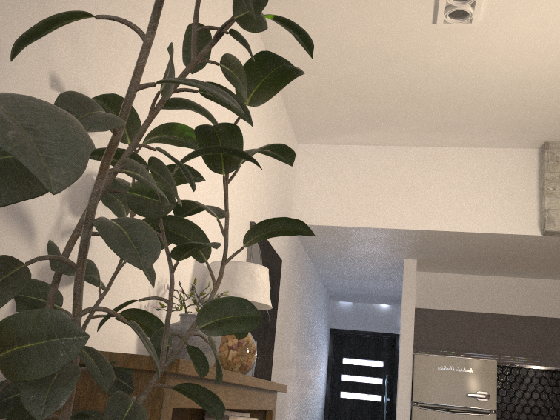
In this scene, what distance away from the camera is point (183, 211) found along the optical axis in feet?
6.30

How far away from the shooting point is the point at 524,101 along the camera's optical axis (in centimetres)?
526

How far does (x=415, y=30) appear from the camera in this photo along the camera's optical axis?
174 inches

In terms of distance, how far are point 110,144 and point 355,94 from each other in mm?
4544

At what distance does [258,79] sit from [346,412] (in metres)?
9.26

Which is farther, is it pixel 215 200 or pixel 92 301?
pixel 215 200

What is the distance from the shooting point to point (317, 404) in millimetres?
9238

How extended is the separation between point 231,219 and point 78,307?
3005 millimetres

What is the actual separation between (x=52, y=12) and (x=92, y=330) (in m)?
1.04

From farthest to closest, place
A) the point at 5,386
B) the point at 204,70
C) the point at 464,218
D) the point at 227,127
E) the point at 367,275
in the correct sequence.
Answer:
the point at 367,275
the point at 464,218
the point at 204,70
the point at 227,127
the point at 5,386

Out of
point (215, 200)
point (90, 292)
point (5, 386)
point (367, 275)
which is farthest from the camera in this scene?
point (367, 275)

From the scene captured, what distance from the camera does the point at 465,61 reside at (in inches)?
187

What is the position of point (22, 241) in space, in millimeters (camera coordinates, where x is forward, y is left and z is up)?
(1791, 714, -88)

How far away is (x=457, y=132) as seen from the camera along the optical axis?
594 centimetres

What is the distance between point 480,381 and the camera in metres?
6.71

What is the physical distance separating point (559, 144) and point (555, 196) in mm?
485

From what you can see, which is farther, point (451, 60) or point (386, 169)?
point (386, 169)

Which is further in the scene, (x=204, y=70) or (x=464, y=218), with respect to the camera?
(x=464, y=218)

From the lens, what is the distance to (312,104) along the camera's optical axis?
563 cm

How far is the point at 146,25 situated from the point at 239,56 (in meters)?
1.53

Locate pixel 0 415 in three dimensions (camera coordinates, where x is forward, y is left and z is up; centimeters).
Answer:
(161, 70, -52)

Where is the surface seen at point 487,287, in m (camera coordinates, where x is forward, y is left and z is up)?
(7.66, -2.40, -0.90)

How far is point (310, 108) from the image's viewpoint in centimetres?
572
